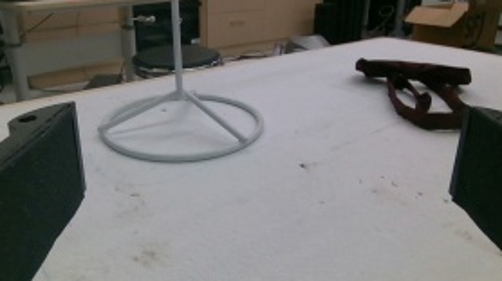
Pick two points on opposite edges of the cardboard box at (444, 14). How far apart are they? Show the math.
Physical span ≈ 50.9 cm
Endpoints: (413, 12), (497, 20)
Apparent span = √((497 − 413)² + (20 − 12)²) = 84 px
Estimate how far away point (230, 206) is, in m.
0.23
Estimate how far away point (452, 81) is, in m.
0.43
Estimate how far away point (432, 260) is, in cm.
18.9
